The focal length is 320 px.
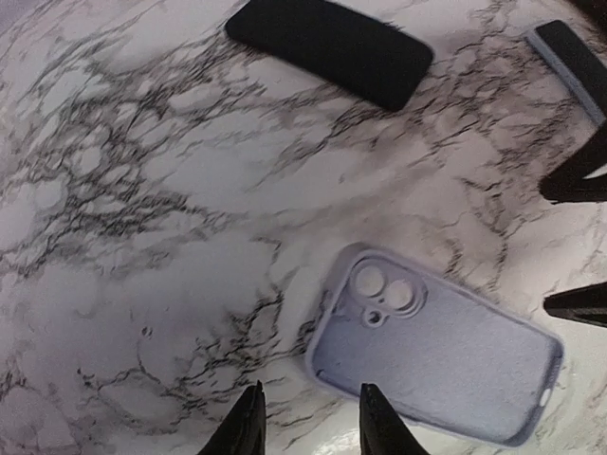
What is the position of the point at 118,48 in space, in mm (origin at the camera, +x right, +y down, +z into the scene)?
(-167, -162, 213)

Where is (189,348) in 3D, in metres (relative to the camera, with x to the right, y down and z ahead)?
(-0.067, 0.063, 0.161)

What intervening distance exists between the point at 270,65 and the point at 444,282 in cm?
17.9

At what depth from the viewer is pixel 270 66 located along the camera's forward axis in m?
0.200

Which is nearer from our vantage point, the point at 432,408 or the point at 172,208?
the point at 432,408

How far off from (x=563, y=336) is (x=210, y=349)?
219 mm

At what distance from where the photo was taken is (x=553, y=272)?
16.5 cm

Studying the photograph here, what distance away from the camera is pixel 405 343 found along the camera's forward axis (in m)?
0.160

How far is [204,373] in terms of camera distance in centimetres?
15.8

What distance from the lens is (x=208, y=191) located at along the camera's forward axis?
7.11 inches

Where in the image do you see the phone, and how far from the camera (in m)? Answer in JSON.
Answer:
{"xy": [332, 48], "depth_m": 0.194}

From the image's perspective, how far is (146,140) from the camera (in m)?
0.190

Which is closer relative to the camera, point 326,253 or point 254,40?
point 326,253

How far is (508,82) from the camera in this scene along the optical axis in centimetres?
19.7

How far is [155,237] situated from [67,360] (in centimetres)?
10.8

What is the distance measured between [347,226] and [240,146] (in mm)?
80

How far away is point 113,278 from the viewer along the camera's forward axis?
17.0 centimetres
